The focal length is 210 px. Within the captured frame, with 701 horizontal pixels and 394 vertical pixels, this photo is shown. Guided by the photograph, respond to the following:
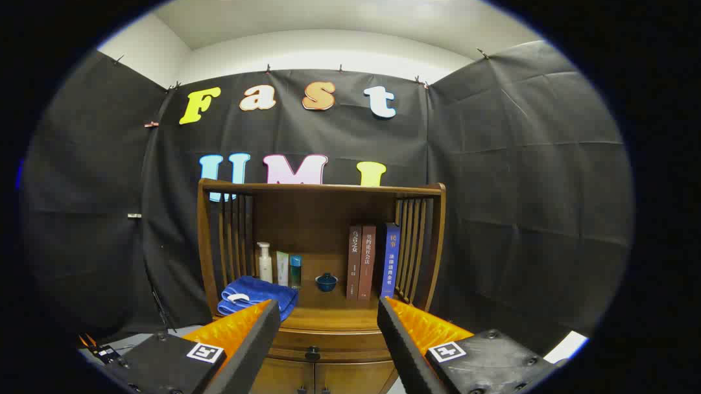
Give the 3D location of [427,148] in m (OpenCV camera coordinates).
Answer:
(0.494, -0.360, 1.267)

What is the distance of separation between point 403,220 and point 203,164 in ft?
3.693

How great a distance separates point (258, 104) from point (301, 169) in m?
0.579

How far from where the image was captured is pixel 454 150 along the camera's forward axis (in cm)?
107.7

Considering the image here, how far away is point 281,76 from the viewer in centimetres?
116.0

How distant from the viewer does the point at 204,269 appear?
1.257ft

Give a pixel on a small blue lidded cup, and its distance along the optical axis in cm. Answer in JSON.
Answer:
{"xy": [326, 281], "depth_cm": 64.6}

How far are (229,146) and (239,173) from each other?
0.697 ft

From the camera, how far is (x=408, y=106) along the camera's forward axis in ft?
4.200

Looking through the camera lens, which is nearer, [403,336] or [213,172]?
[403,336]

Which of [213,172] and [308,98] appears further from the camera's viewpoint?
[308,98]

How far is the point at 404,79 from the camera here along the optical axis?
1.312 meters

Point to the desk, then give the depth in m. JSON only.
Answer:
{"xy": [331, 315], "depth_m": 0.486}

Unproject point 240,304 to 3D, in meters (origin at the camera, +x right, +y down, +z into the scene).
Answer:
(-0.269, 0.303, 0.412)

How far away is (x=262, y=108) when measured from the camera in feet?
3.679

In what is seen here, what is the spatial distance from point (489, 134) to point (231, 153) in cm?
138.8

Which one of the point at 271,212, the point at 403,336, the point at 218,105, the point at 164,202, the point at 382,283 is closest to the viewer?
the point at 403,336

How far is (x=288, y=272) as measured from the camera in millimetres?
661

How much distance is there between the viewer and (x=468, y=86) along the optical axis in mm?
954
